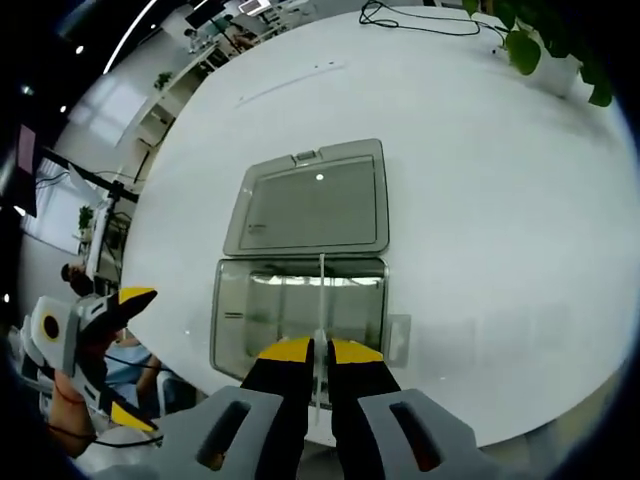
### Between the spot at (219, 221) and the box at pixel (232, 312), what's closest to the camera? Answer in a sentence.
Of the spot at (219, 221) and the box at pixel (232, 312), nearest the camera position is the box at pixel (232, 312).

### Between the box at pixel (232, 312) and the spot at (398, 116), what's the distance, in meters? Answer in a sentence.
distance from the box at pixel (232, 312) to the spot at (398, 116) is roughly 0.301 meters

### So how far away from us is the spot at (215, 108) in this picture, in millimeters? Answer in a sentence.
The spot at (215, 108) sits 453 millimeters from the camera.

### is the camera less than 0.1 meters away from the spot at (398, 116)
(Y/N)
N

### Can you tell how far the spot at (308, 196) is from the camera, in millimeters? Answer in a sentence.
The range from the camera to the spot at (308, 196) is 203 millimeters.

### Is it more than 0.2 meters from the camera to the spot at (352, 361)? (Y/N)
N

